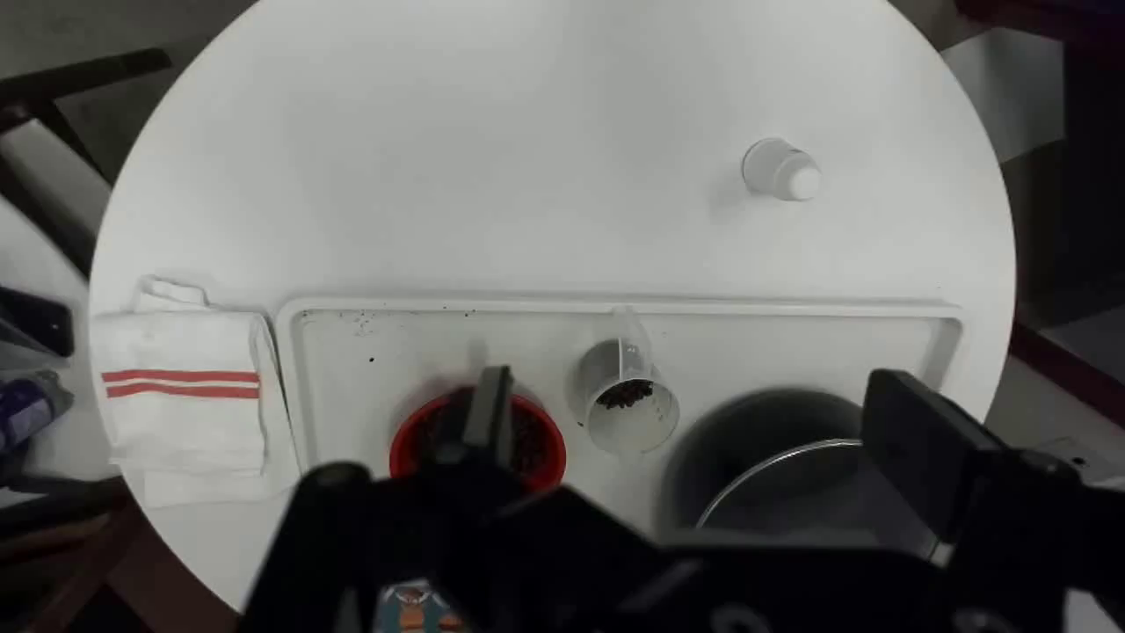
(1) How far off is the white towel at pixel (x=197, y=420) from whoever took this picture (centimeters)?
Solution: From where the picture was taken, the white towel at pixel (x=197, y=420) is about 56.1cm away.
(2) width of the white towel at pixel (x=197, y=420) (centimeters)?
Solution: The white towel at pixel (x=197, y=420) is roughly 14.7cm across.
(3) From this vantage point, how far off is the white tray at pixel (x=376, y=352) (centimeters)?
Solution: Seen from the camera, the white tray at pixel (x=376, y=352) lies at a depth of 59.7cm.
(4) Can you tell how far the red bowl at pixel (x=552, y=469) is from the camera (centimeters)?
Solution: The range from the camera to the red bowl at pixel (x=552, y=469) is 60.8cm.
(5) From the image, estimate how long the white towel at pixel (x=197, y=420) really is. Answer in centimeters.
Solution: In real life, the white towel at pixel (x=197, y=420) is about 20.6cm long.
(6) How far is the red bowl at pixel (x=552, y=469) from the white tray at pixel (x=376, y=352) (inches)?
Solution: The distance separating the red bowl at pixel (x=552, y=469) and the white tray at pixel (x=376, y=352) is roughly 7.7in.
